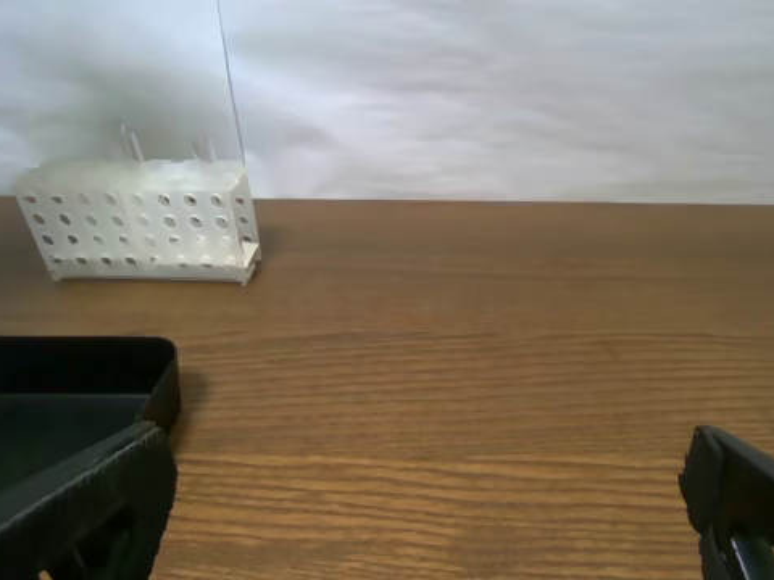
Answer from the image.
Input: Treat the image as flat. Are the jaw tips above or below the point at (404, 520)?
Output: The jaw tips appear above the point at (404, 520) in the image.
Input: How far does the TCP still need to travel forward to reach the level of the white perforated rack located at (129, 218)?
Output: I'd say 12.5 inches.
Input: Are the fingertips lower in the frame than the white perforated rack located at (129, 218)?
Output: Yep.
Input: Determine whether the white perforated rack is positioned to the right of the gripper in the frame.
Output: Nope.
